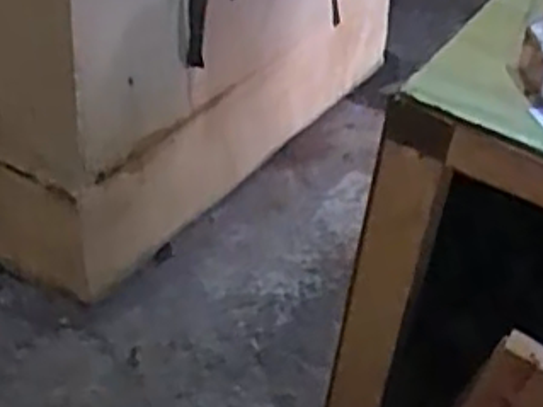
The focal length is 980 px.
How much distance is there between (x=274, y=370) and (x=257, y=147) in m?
0.515

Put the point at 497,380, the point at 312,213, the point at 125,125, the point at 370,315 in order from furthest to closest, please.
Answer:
1. the point at 312,213
2. the point at 125,125
3. the point at 370,315
4. the point at 497,380

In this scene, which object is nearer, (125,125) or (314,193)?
(125,125)

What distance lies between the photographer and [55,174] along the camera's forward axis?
1610mm

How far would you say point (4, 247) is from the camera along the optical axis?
1756 millimetres

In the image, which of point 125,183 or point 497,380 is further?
point 125,183

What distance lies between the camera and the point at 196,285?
181.4 cm

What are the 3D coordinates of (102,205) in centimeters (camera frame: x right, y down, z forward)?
(-27.9, 0.3, 166.1)

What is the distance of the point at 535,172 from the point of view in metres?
0.606

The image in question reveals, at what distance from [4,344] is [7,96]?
0.429 metres

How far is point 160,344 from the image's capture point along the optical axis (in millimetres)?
1711

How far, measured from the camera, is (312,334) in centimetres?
173.8

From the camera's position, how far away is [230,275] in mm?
1833

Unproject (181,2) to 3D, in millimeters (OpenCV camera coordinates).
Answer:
(-144, -324, 1593)

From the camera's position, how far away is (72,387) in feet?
5.294

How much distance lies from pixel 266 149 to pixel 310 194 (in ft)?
0.519

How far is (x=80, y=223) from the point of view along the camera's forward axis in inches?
65.71

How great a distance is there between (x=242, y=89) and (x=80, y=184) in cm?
39.9

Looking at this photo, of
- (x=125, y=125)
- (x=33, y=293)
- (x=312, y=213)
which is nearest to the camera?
(x=125, y=125)

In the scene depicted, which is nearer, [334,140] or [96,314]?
[96,314]

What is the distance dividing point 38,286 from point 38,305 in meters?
0.038

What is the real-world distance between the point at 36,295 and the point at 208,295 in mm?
301

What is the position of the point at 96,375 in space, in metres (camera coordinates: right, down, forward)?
(-0.287, 0.283, 1.645)
